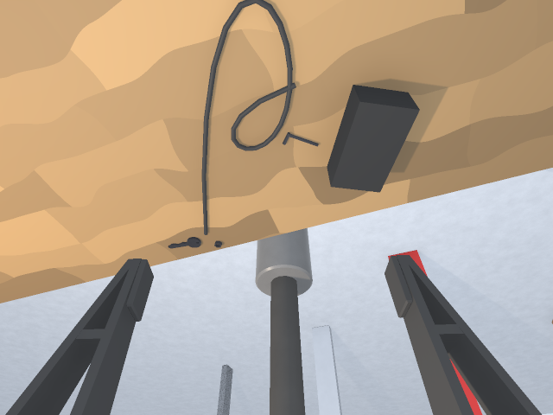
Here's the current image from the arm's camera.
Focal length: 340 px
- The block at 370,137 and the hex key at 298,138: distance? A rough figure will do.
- 8 centimetres
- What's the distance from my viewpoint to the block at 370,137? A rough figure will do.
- 33 centimetres
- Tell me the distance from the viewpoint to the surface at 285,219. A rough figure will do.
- 46 centimetres
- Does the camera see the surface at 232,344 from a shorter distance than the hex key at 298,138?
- Nope
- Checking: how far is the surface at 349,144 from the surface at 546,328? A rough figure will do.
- 273 centimetres
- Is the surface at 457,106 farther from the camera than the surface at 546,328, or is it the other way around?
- The surface at 546,328
